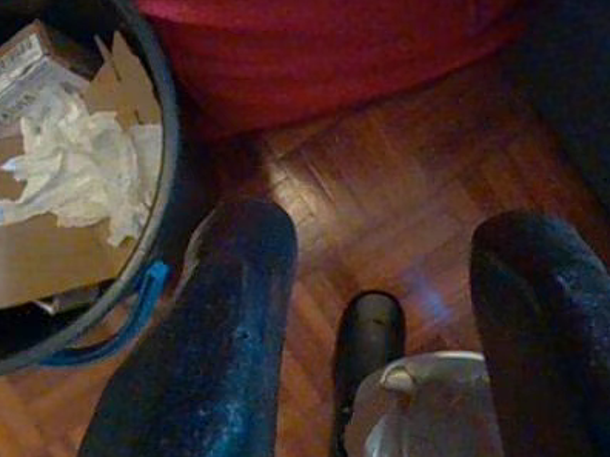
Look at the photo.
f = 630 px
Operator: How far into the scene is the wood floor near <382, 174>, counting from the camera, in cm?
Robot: around 64.9 cm
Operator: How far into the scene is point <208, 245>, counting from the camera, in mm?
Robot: around 85 mm
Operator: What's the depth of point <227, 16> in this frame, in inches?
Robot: around 16.1 in
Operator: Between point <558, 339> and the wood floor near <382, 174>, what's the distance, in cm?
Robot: around 58.7 cm
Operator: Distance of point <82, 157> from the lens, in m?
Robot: around 0.528 m
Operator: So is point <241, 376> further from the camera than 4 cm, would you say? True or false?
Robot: true
